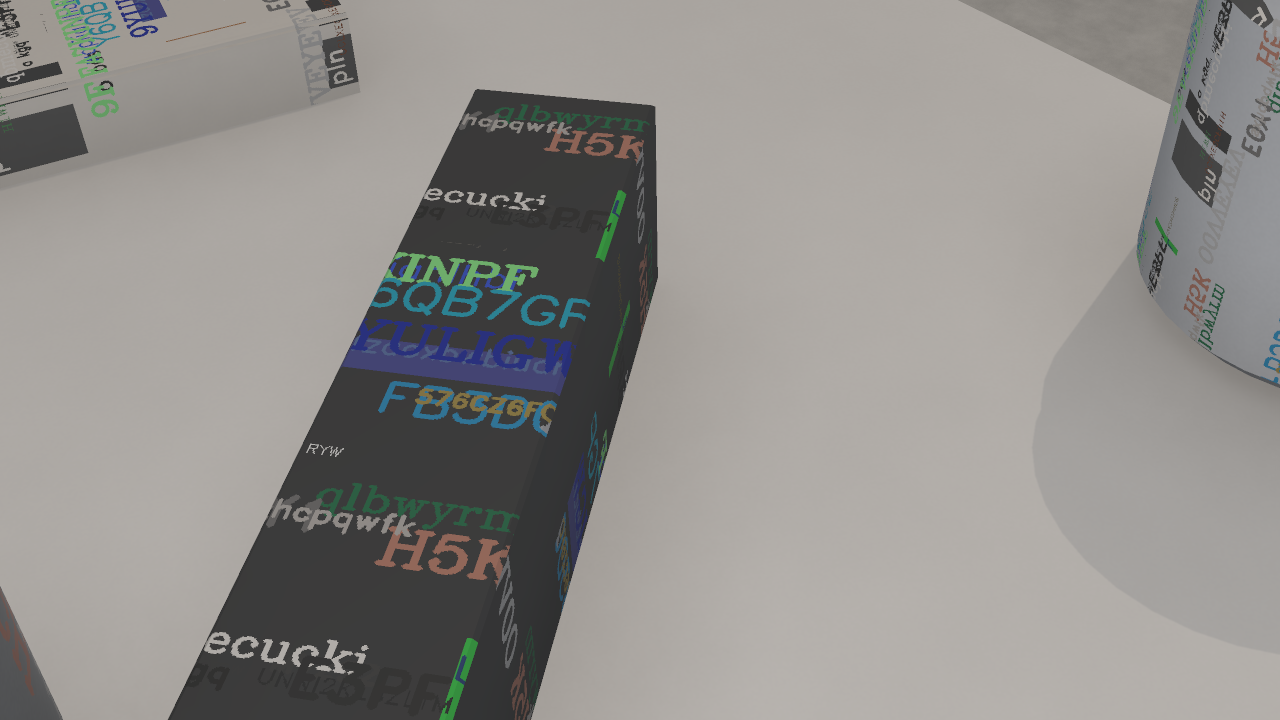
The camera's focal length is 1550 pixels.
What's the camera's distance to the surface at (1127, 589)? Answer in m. 0.280
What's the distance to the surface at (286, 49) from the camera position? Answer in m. 0.387
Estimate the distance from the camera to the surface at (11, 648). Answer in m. 0.217
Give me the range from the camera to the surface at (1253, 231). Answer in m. 0.295
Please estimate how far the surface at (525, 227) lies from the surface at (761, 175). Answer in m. 0.105
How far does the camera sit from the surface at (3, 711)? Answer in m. 0.212
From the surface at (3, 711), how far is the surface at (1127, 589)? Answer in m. 0.188
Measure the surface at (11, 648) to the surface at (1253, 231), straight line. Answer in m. 0.229
